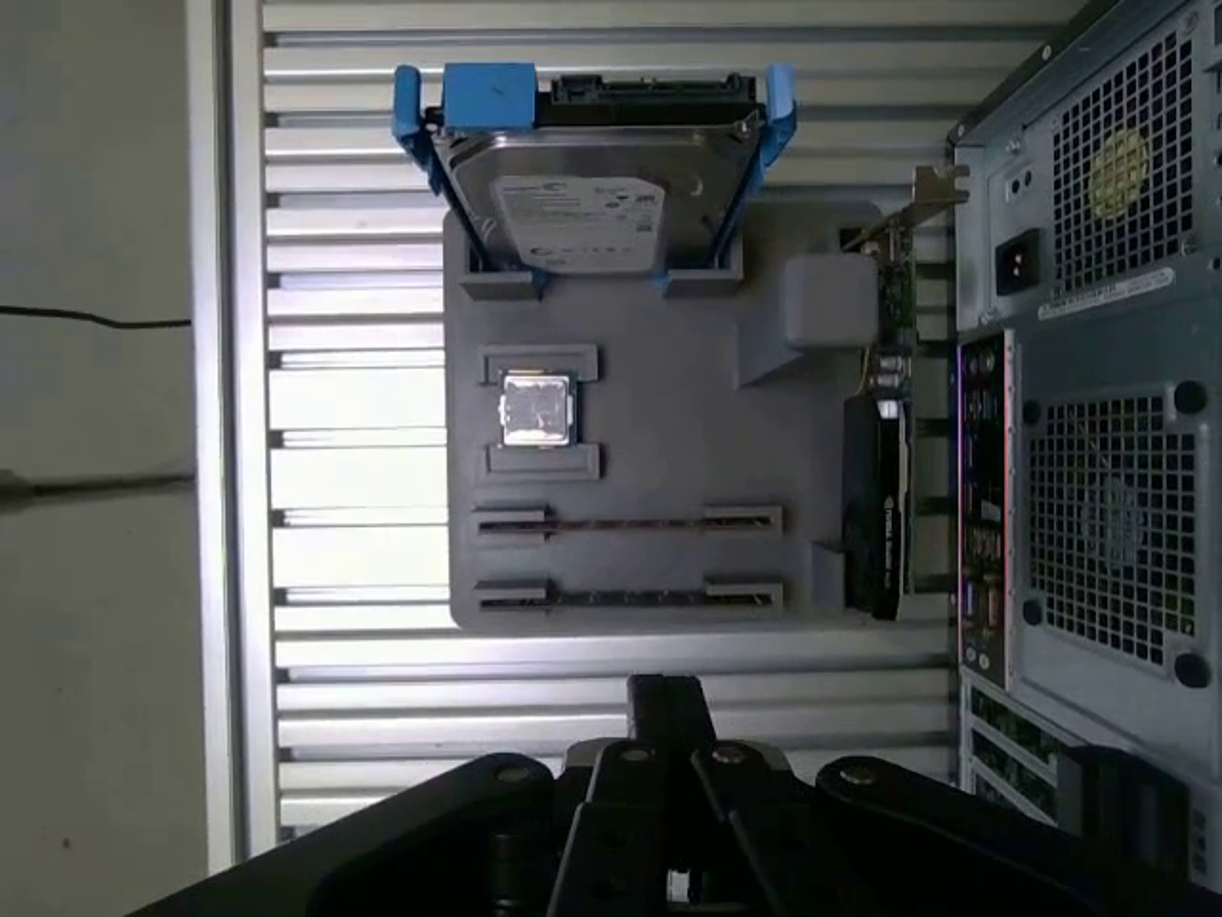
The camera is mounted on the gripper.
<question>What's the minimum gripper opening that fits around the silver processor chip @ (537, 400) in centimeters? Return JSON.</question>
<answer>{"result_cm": 3}</answer>
